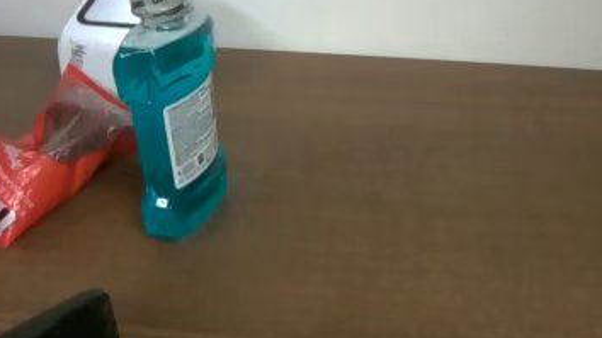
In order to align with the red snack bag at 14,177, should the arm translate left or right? left
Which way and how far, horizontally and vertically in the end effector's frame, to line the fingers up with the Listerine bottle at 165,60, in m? left: 0.118 meters, then down: 0.024 meters
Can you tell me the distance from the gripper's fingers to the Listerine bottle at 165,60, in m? 0.244 meters
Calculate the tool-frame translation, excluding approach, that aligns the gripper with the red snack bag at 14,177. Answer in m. left: 0.230 meters, then down: 0.104 meters
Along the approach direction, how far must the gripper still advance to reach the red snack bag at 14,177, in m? 0.221 meters
